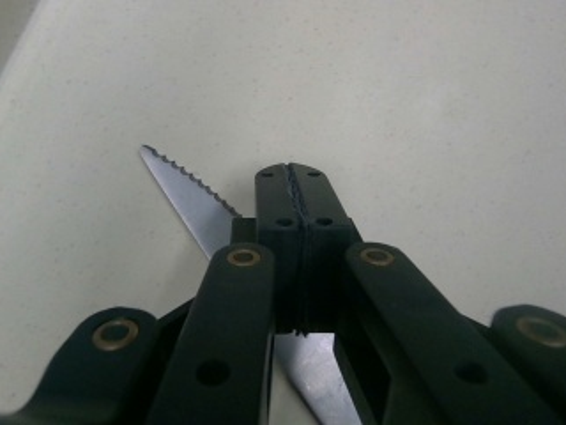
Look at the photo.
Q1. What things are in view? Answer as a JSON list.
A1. ["serrated metal blade", "black gripper", "pale speckled surface"]

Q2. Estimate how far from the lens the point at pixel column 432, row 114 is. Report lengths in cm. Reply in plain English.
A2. About 12.2 centimeters.

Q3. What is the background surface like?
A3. It is a smooth, off-white surface with faint speckles.

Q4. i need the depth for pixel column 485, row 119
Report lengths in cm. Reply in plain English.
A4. I'd estimate 12.4 centimeters.

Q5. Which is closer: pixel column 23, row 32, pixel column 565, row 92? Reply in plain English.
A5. Pixel column 23, row 32, by the look of it.

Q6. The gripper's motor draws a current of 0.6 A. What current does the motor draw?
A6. 0.6 A

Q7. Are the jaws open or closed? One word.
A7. Closed

